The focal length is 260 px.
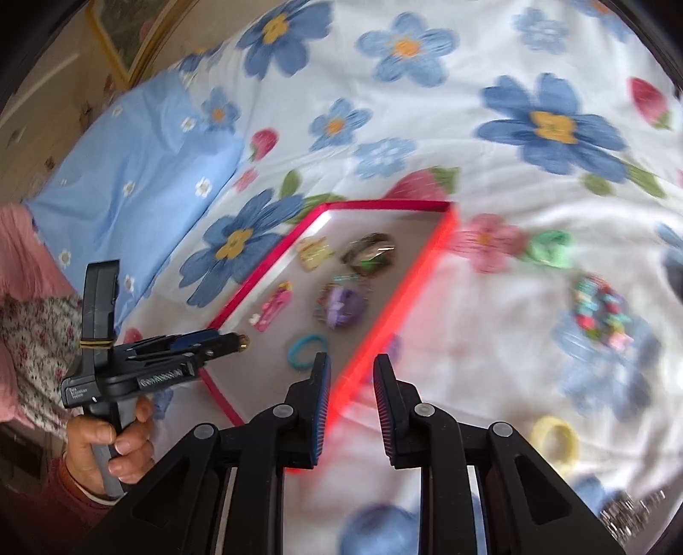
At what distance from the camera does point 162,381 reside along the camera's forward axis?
0.150m

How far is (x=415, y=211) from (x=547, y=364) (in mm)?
214

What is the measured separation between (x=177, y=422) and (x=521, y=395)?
0.331 m

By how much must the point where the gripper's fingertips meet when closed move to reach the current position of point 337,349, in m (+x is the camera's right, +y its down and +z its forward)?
(-0.008, 0.014, 0.093)

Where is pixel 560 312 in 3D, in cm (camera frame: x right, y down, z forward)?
(16.7, 1.7, 15.4)

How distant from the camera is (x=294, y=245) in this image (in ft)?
1.137

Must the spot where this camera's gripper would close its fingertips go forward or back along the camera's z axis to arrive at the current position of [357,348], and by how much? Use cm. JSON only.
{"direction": "forward", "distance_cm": 8.5}

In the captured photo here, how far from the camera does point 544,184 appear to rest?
22.3cm

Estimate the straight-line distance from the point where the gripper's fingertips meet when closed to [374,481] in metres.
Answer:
0.086

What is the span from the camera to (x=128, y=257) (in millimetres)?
483

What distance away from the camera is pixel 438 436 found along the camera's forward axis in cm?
6.4

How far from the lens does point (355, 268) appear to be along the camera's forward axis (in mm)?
266

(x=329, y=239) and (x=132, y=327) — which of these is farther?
(x=132, y=327)

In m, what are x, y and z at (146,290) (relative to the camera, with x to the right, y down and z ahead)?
(-0.478, 0.000, 0.493)

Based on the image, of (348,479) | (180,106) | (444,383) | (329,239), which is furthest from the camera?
(180,106)

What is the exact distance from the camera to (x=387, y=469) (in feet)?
0.447

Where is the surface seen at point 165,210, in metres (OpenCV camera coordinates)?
(-0.460, -0.205, 0.528)

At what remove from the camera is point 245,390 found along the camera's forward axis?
0.765 ft

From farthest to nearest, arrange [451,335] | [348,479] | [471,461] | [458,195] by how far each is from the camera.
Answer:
[458,195] → [451,335] → [348,479] → [471,461]

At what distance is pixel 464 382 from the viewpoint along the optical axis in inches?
6.26

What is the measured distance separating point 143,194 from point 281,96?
463 mm

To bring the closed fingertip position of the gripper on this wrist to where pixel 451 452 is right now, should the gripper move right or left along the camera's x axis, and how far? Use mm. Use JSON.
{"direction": "right", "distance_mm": 27}

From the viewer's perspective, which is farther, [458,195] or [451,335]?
[458,195]

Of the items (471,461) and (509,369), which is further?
(509,369)

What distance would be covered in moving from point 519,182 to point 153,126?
97.4 cm

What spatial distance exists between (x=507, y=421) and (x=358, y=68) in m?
0.570

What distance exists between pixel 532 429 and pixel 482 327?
0.088 m
